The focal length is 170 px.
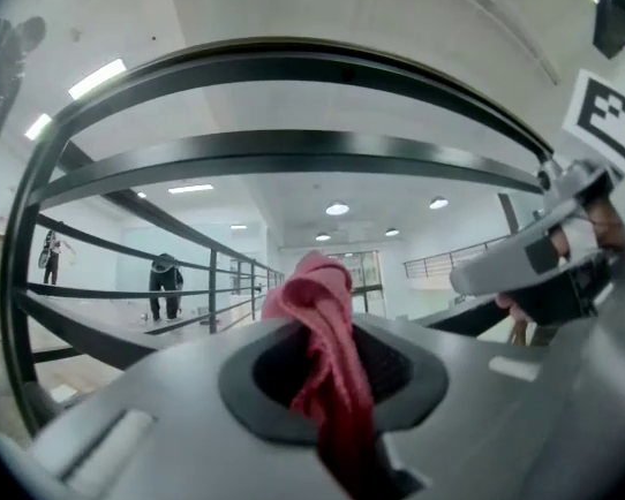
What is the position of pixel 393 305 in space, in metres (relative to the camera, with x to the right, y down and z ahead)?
(3.699, 2.669, 7.485)

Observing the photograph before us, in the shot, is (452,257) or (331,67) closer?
(331,67)

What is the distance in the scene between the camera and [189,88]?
16.8cm

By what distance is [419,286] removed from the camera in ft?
21.75

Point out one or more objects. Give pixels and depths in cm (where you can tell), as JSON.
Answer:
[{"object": "cloth", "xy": [319, 332]}, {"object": "rail bars", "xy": [298, 66], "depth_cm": 16.1}]

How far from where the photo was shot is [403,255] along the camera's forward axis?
25.881 feet

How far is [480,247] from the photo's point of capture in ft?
12.61

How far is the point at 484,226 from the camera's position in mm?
3669

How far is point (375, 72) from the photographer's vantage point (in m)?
0.17

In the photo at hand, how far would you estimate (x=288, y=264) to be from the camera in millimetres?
7386

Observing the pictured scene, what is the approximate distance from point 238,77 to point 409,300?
9.14m

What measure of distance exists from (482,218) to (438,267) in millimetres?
2421

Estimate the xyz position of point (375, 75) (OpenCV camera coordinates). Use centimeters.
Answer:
(9.5, -26.6, 17.7)

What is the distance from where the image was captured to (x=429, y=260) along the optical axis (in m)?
6.04

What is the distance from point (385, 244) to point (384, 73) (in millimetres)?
8520

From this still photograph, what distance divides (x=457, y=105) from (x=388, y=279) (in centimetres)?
833.5

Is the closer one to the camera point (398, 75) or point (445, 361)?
point (445, 361)
